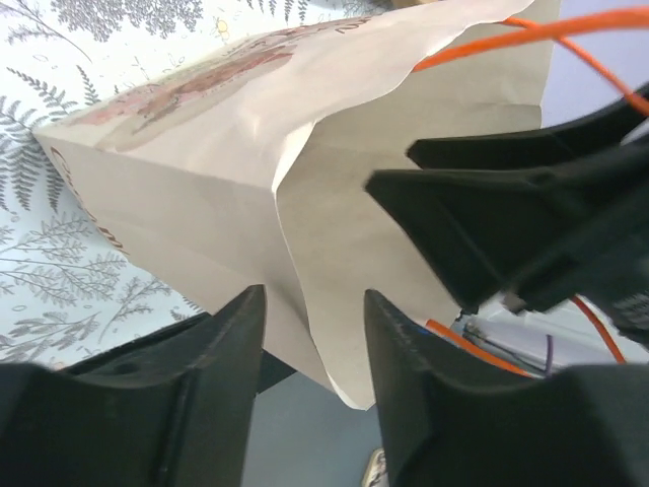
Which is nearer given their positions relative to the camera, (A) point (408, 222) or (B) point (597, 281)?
(B) point (597, 281)

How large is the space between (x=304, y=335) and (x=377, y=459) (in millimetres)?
687

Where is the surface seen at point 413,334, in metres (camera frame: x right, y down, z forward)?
(0.023, 0.021, 0.096)

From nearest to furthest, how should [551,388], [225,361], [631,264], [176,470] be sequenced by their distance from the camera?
[551,388], [176,470], [225,361], [631,264]

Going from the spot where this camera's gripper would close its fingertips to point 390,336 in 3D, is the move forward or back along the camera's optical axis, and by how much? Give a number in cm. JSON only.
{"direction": "back", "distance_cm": 4.7}

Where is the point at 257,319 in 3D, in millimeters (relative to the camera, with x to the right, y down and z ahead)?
(-20, 25, 136)

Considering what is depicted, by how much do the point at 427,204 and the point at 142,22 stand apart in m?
0.28

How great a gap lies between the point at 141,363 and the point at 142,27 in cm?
33.3

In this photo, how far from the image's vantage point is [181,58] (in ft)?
1.13

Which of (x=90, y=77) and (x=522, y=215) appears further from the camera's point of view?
(x=90, y=77)

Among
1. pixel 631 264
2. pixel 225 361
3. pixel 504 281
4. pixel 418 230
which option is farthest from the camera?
pixel 418 230

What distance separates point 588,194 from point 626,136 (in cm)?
6.9

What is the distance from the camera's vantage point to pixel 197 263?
0.611 ft

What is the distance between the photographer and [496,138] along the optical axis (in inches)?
8.37

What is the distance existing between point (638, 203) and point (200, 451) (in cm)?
14.6

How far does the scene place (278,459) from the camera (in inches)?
21.25

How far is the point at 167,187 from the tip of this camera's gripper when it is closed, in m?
0.07

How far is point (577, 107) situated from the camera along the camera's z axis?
0.65 metres

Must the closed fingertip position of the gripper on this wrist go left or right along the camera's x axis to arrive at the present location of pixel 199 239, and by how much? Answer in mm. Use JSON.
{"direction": "left", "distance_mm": 48}

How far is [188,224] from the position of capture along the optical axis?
6.52 inches

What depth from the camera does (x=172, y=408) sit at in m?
0.06

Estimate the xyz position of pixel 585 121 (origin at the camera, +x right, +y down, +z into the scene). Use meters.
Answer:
(0.131, -0.061, 0.191)

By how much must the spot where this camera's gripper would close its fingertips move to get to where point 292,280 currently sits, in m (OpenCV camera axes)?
(-0.006, -0.007, -0.020)

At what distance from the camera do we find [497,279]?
174 mm

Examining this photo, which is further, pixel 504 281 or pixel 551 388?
pixel 504 281

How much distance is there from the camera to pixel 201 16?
350 mm

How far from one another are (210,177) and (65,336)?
278 millimetres
